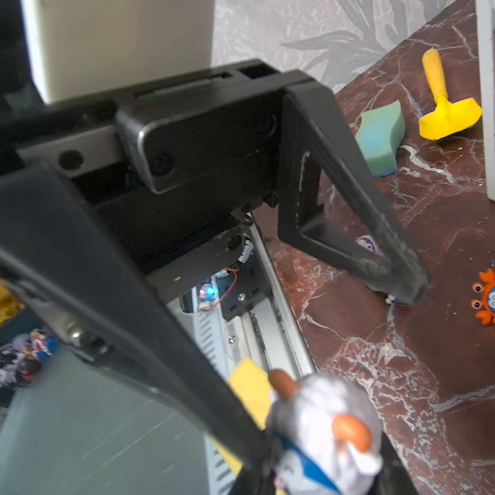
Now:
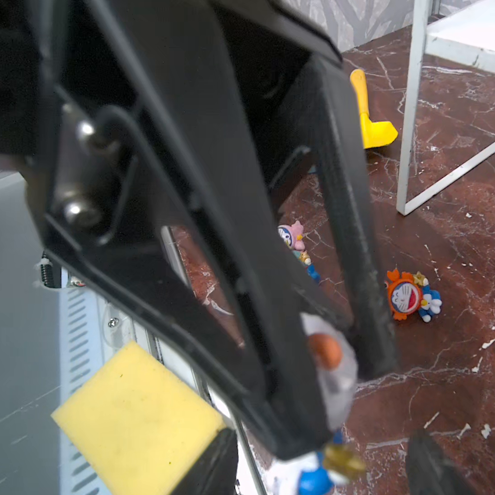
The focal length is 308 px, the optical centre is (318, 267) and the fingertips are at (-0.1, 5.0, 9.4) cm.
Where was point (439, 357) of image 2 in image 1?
out of view
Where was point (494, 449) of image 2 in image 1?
out of view
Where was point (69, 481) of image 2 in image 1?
[213, 469]
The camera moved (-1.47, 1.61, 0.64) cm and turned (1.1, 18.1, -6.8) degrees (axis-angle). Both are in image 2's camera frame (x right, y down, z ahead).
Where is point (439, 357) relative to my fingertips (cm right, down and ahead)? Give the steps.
In image 1: out of view, so can't triangulate
Depth by eye ~ 24.7 cm
Right of the camera ~ 9.8 cm
Down from the camera ~ 6.8 cm
From the fingertips = (right, down, depth) - fingertips = (9.8, 6.8, 24.7) - (-0.1, 5.0, 9.4) = (9.9, 1.8, 15.3) cm
Would closing now pinch that exact spot? no
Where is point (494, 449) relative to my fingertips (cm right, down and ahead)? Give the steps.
In image 1: out of view, so can't triangulate
Depth by eye ~ 20.6 cm
Right of the camera ~ 11.9 cm
Down from the camera ~ 11.4 cm
From the fingertips = (right, down, depth) - fingertips = (11.9, 11.4, 20.6) - (-0.1, 5.0, 9.4) = (12.0, 6.4, 11.2) cm
Would closing now pinch that exact spot? no
